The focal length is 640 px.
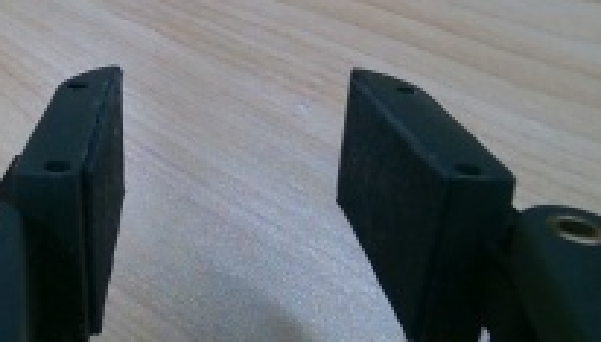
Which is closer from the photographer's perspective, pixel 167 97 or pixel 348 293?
pixel 348 293

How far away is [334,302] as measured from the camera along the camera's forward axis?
0.14m

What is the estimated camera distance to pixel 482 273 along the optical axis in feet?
0.27

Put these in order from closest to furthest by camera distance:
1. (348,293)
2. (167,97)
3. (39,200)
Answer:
(39,200)
(348,293)
(167,97)

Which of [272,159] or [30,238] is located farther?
[272,159]

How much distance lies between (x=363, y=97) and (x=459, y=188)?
1.03 inches

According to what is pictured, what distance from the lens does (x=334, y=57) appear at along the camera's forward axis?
17.0cm

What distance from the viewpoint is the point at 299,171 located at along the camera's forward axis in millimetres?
150

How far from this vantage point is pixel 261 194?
146 millimetres

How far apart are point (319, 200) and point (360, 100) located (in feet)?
0.17

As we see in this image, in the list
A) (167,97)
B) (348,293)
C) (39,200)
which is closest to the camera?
(39,200)

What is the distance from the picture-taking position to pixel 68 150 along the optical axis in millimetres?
75

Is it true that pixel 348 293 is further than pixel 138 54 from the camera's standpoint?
No

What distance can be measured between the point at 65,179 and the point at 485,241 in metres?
0.05

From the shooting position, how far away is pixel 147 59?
0.16 m

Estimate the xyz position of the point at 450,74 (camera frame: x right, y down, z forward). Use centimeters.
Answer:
(3.8, -2.5, 17.1)

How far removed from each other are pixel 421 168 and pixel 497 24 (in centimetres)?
11.6

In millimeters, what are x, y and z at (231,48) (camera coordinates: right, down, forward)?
(-18, -33, 168)

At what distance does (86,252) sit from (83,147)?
1.3 cm

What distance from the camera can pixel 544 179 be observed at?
0.16 meters

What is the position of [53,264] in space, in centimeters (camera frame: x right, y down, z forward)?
(-2.9, 1.1, 7.3)

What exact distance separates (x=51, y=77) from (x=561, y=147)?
0.13 m

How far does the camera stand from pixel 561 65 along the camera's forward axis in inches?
6.98
